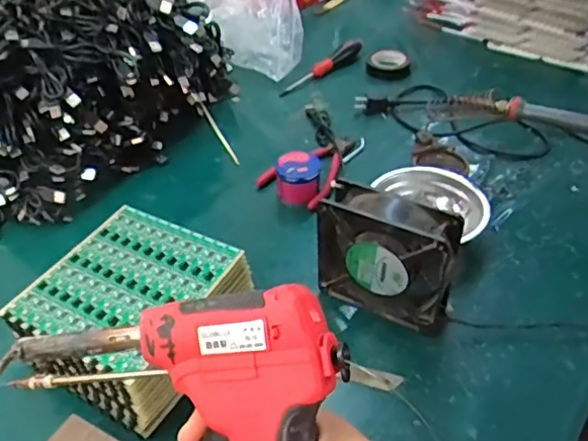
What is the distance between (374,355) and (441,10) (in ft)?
2.36

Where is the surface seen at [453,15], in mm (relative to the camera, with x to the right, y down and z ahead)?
(277, -355, 980)

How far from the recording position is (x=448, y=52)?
0.89 meters

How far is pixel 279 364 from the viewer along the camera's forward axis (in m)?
0.24

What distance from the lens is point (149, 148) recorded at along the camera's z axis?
732 millimetres

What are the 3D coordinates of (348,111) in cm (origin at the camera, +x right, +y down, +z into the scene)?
(7.9, -15.6, 81.3)

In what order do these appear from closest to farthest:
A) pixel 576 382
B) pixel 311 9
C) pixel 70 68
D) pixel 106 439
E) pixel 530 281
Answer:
1. pixel 106 439
2. pixel 576 382
3. pixel 530 281
4. pixel 70 68
5. pixel 311 9

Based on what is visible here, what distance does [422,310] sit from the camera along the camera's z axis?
1.675 ft

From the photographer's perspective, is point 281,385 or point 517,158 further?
point 517,158

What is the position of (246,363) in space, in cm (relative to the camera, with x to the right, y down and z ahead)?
(-2.0, 6.2, 24.3)

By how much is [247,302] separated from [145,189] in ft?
1.63

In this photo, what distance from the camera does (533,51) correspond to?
89.8 centimetres

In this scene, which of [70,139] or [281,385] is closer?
[281,385]

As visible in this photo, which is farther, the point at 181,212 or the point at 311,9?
the point at 311,9

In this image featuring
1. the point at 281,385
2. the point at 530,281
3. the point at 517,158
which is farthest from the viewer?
the point at 517,158

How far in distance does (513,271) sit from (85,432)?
42.9 cm

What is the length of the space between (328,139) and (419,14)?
0.44 meters

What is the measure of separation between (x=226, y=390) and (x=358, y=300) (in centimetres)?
32.1

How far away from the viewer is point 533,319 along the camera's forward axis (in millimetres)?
536

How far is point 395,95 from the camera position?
2.677ft

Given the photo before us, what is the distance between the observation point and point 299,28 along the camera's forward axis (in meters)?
0.88

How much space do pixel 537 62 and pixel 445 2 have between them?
205 millimetres

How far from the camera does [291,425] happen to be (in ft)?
0.77
